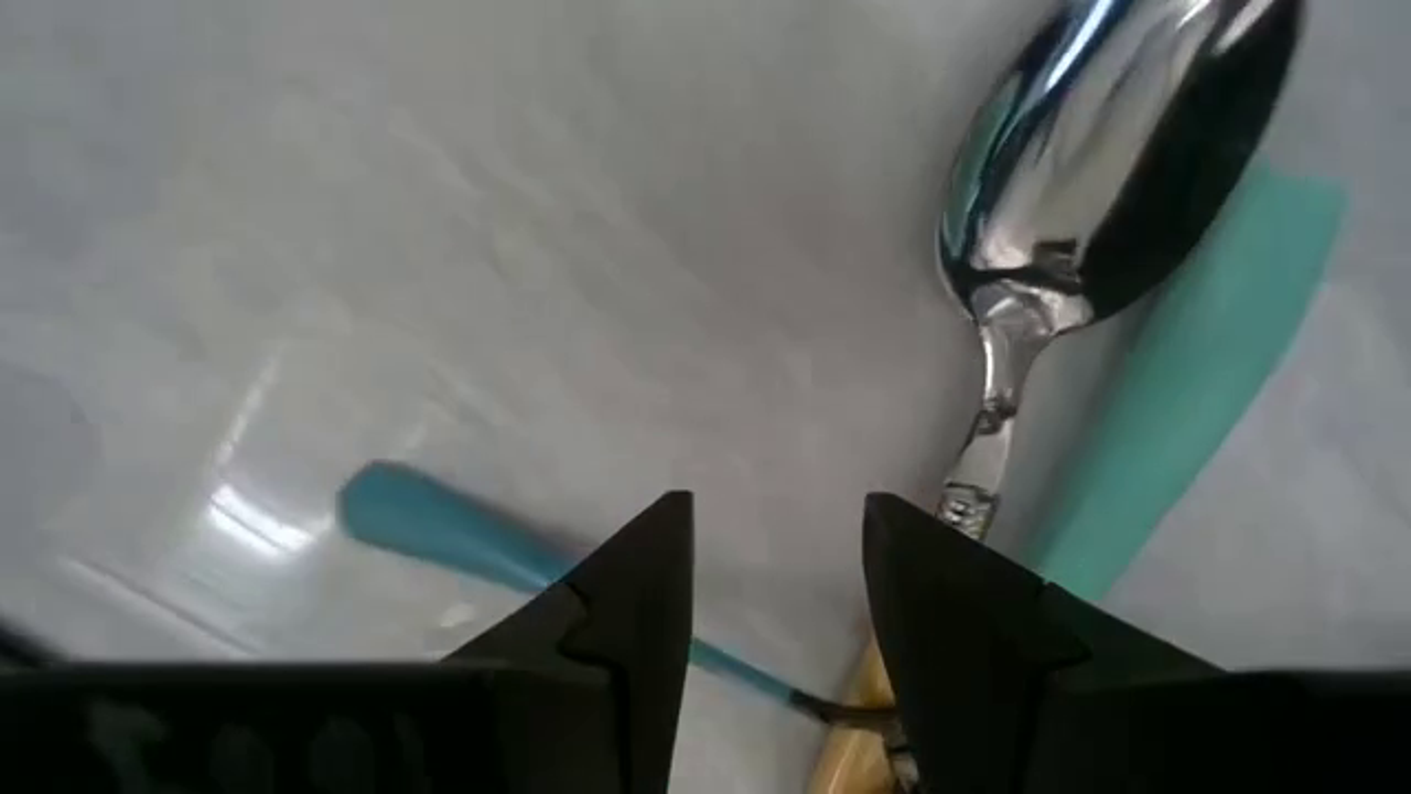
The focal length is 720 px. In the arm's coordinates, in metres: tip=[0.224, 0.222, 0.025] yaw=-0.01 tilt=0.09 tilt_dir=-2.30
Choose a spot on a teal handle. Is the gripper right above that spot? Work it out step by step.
Teal handle: at (477, 541)
Spot straight below the gripper: (778, 419)
Error right in the image ≈ -0.065 m
Error up in the image ≈ -0.032 m
Image right, in the arm's axes = (cos(yaw), sin(yaw)) = (cos(-0.01), sin(-0.01)) = (1.000, -0.010)
Image up, in the arm's axes = (-sin(yaw), cos(yaw)) = (0.010, 1.000)
Move = error right * image right + error up * image up = -0.065 * (1.000, -0.010) + (-0.032) * (0.010, 1.000) = (-0.065, -0.031) m
New position = tip + move = (0.224, 0.222) + (-0.065, -0.031) = (0.159, 0.191) m
Length of the move = sqrt((-0.065)^2 + (-0.031)^2) = 0.072 m
Lined up (within 0.02 m)? 0.072 >= 0.02, so no
